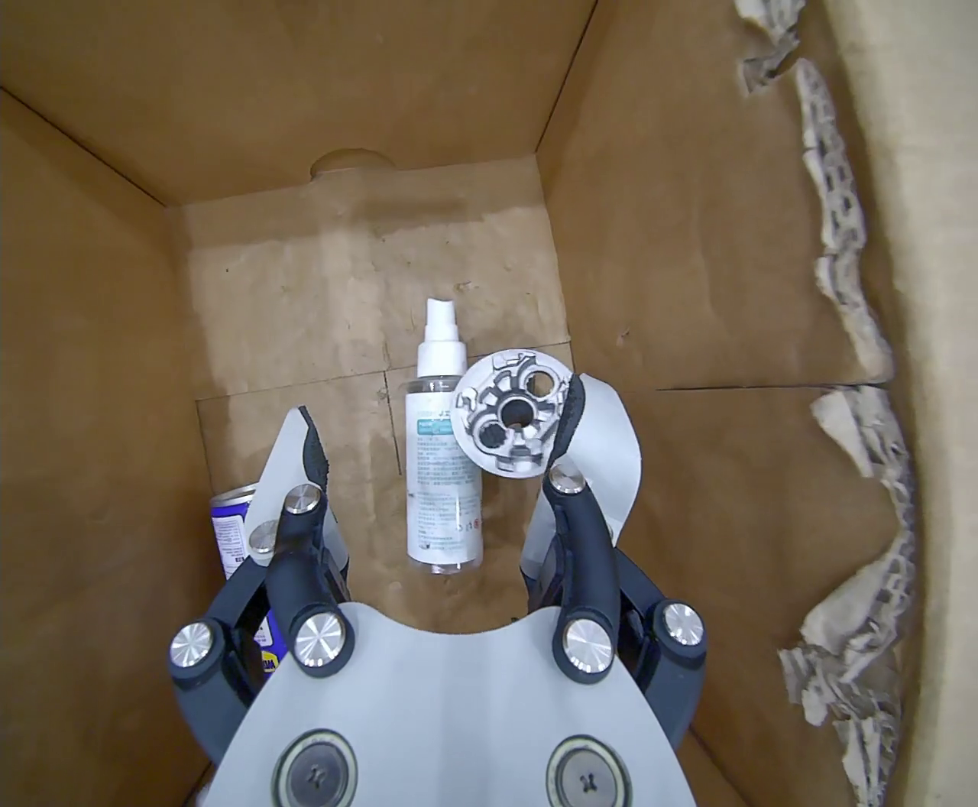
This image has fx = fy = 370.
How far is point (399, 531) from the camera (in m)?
0.211
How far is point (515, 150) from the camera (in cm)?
20.0
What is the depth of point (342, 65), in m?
0.131
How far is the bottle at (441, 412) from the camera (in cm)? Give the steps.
True size ≈ 13.3 cm
Edges: (439, 299), (445, 573)
Apparent size = √((445 − 439)² + (573 − 299)²) = 274 px
Distance = focal length × true size ÷ apparent size = 370 × 13.3 ÷ 274 = 18.0 cm
